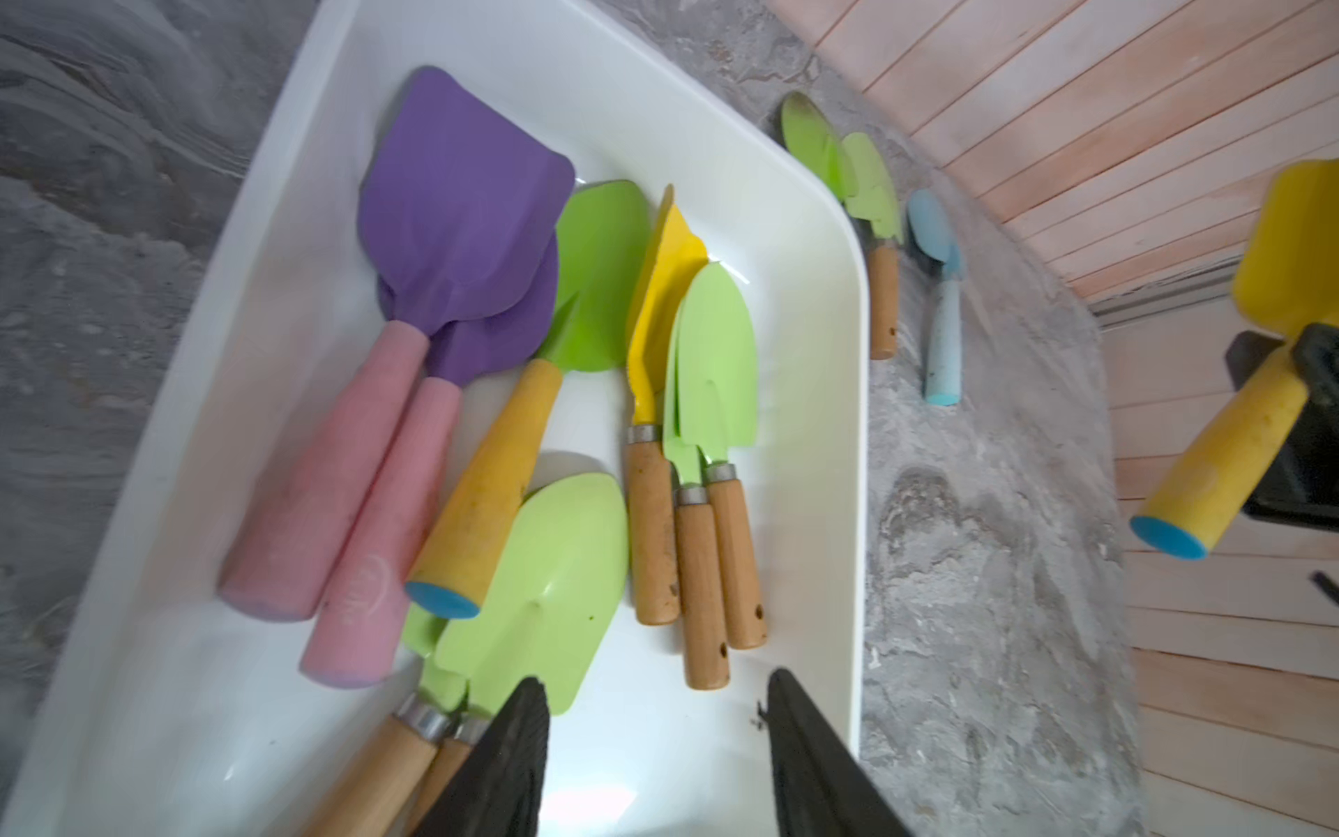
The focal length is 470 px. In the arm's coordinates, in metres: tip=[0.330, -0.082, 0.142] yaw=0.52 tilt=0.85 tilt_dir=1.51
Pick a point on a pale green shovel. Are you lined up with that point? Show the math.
Pale green shovel: pixel (537, 580)
Where the gripper would land if lowered straight down: (515, 617)
Gap right in the picture ≈ 0.007 m
Gap up in the picture ≈ 0.013 m
Picture right, in the arm's axes = (cos(yaw), sin(yaw)) = (cos(0.52), sin(0.52)) = (0.868, 0.497)
Picture up, in the arm's axes = (-sin(yaw), cos(yaw)) = (-0.497, 0.868)
Move = gap right × picture right + gap up × picture up = 0.007 × (0.868, 0.497) + 0.013 × (-0.497, 0.868) = (0.000, 0.015) m
Target = tip + move = (0.330, -0.082) + (0.000, 0.015) = (0.330, -0.067) m
Length of the move = √(0.000² + 0.015²) = 0.015 m
Lined up (within 0.02 m)? 0.015 < 0.02, so yes
